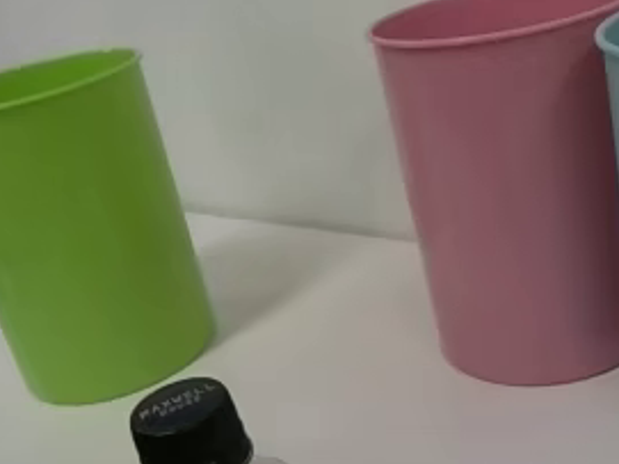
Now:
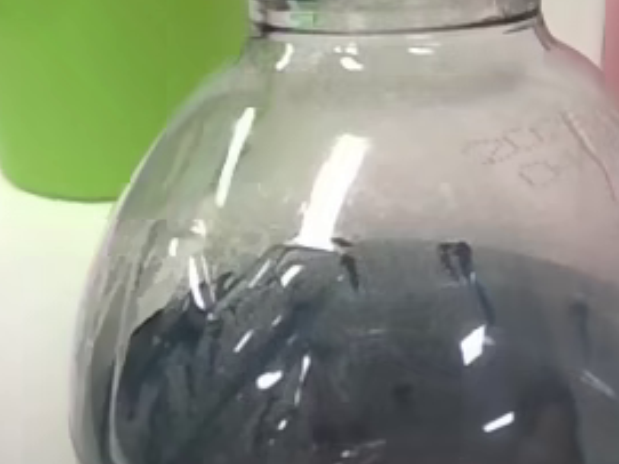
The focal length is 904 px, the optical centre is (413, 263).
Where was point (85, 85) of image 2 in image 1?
[83, 321]
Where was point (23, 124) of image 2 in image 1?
[44, 355]
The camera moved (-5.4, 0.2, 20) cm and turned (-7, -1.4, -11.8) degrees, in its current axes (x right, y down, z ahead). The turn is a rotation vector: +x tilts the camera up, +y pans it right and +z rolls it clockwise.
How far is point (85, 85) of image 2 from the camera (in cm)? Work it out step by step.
Same point in image 1: (83, 321)
Lens distortion: small
Corrected for the turn = (83, 321) rotated by (7, 1.4, 11.8) degrees = (113, 145)
Shift in y = 145 - 85 = 60 px
Pixels from centre = 145 - 263 = -118 px
Depth = (focal length * move down - pixels from centre * move ahead) / shift = (904 * 0.2 - (-118) * 20) / 60 = (180.8 - (-2360)) / 60 = 2540.8 / 60 = 42.3 cm
